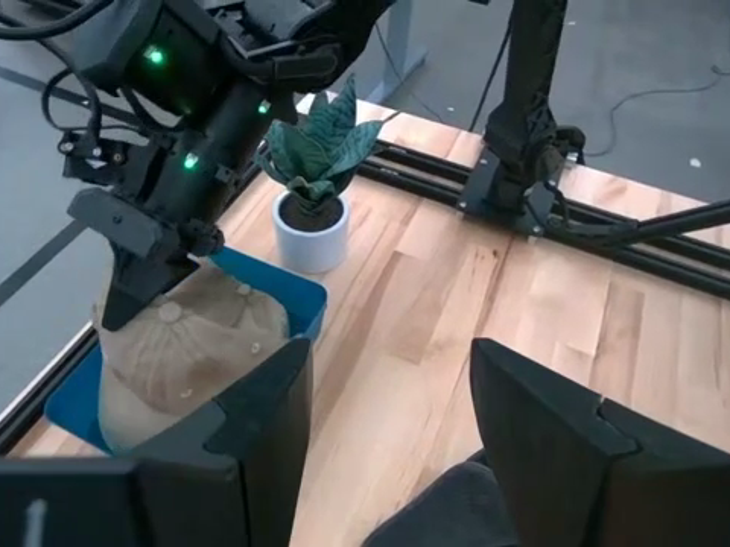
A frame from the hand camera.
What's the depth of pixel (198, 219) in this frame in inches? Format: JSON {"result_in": 13}
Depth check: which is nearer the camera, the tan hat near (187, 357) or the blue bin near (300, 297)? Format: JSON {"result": "tan hat"}
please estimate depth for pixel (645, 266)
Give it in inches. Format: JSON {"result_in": 27}
